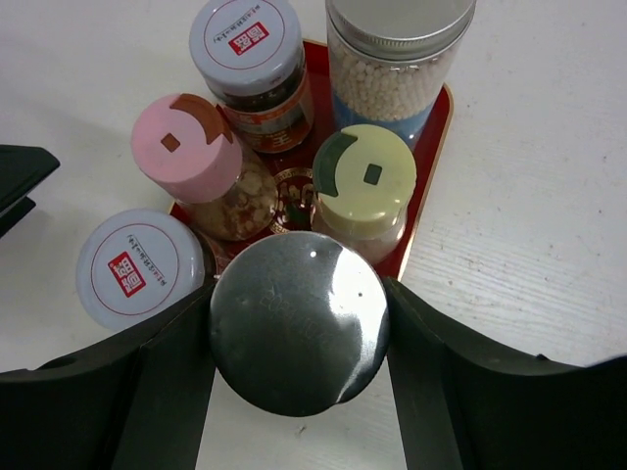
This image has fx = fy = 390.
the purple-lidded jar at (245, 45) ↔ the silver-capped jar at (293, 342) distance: 0.165 m
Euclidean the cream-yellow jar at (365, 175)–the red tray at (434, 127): 0.133 m
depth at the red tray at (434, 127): 0.276 m
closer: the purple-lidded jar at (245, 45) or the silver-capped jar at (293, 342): the silver-capped jar
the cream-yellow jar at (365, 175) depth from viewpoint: 0.171 m
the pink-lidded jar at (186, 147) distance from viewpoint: 0.180 m
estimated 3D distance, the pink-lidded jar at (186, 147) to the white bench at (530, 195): 0.234 m
